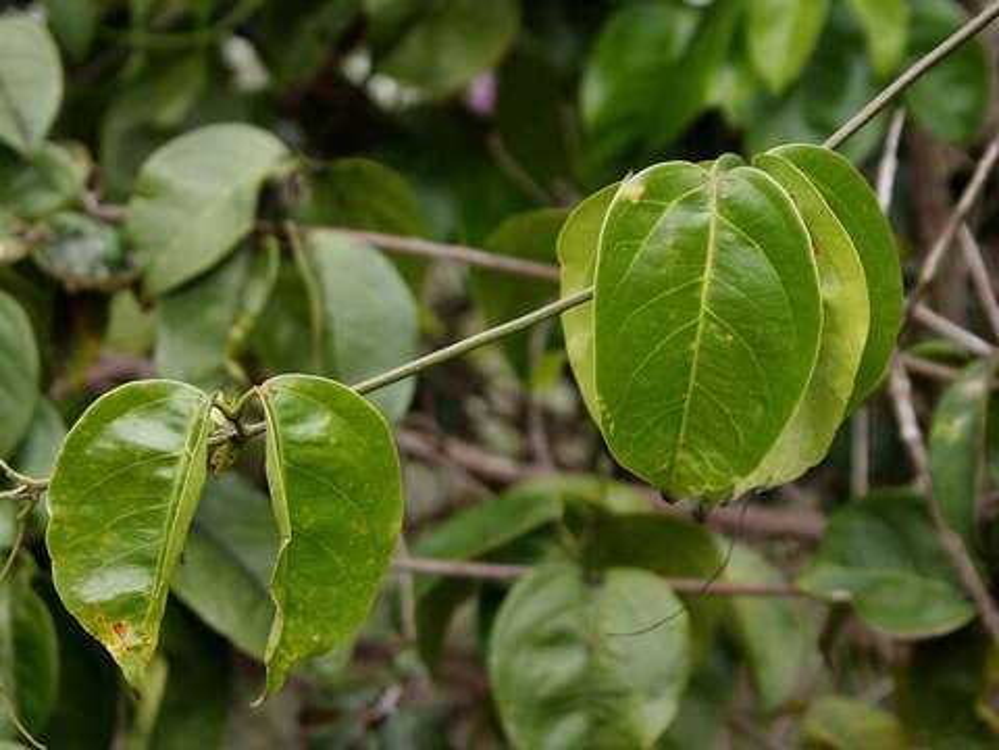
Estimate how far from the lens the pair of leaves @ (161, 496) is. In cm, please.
58.1
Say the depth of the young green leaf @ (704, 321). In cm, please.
57.0
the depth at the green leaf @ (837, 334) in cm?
59.4
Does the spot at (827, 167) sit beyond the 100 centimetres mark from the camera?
no
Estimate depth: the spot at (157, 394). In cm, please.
58.3
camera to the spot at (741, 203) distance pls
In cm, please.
57.3
